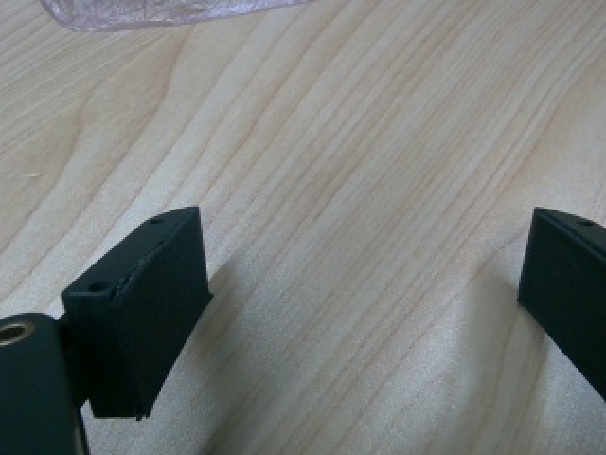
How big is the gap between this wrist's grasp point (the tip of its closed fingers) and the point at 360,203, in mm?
9

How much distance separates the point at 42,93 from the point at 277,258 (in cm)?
9.6

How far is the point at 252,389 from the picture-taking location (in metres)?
0.093

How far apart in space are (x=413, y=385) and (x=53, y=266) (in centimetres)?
9.4

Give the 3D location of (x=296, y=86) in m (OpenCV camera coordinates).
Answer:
(-0.002, -0.045, 0.132)

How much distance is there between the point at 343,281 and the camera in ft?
0.336

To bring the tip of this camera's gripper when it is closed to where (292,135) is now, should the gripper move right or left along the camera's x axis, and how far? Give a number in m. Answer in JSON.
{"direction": "left", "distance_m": 0.021}

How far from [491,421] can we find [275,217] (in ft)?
0.232

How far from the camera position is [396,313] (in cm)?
9.8

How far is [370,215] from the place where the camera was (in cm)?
11.0

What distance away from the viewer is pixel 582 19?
5.52 inches

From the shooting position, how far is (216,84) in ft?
0.441

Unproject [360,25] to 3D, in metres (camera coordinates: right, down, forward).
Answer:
(0.021, -0.071, 0.144)

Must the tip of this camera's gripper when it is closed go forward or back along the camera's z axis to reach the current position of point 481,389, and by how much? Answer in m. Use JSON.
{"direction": "back", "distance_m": 0.021}

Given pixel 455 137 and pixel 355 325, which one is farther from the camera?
pixel 455 137

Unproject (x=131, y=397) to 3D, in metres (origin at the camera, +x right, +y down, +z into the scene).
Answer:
(-0.026, 0.026, 0.064)

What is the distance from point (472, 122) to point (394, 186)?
0.113 feet

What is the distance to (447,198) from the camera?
11.1 centimetres

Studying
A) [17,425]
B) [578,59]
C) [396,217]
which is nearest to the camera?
[17,425]

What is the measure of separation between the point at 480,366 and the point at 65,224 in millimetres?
112

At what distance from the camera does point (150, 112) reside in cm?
13.1

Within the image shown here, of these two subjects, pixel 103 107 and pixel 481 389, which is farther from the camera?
pixel 103 107

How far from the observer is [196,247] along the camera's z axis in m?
0.086

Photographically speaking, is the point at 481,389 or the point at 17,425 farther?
the point at 481,389

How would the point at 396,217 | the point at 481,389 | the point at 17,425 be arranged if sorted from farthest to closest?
the point at 396,217, the point at 481,389, the point at 17,425

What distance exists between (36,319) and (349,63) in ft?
0.373

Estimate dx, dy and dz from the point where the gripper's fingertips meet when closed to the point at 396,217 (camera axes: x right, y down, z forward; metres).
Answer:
(0.008, -0.005, -0.001)
